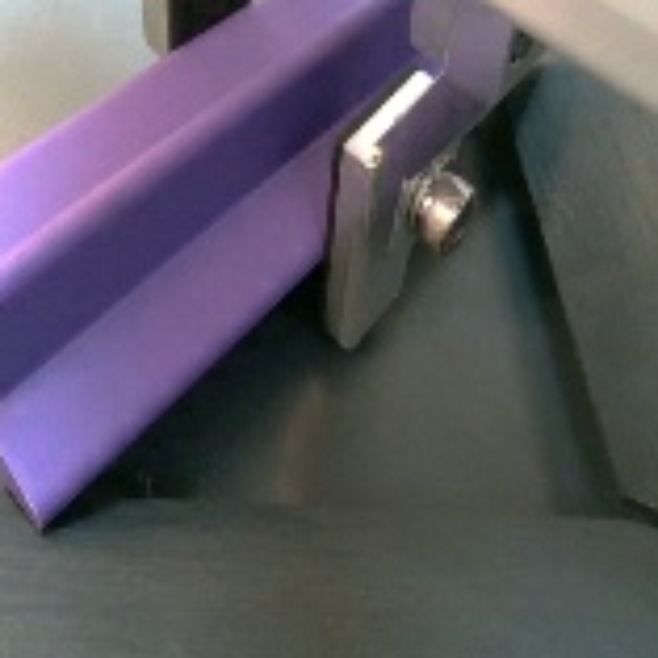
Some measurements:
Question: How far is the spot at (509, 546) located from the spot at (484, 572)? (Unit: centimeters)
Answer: 1.0 centimeters

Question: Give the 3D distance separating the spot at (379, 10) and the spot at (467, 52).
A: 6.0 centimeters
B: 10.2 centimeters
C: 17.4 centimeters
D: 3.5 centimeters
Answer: D

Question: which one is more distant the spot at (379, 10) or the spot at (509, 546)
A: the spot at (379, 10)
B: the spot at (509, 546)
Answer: A

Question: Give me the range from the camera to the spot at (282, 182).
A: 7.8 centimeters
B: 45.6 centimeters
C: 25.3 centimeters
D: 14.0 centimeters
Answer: D

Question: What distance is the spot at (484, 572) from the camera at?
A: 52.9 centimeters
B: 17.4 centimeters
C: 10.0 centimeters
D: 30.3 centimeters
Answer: C

